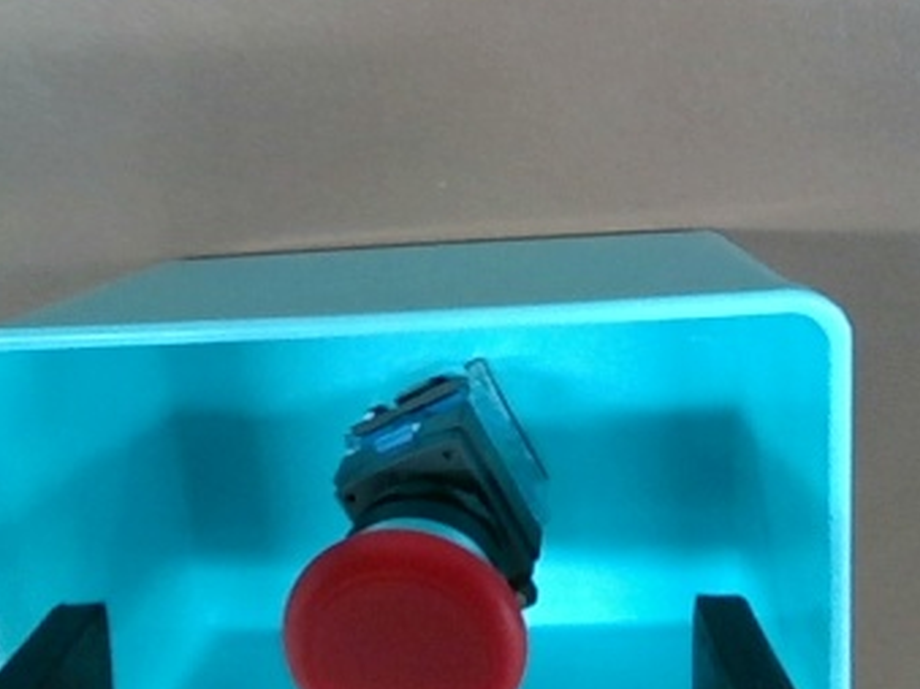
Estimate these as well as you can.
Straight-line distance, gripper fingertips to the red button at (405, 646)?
0.7 cm
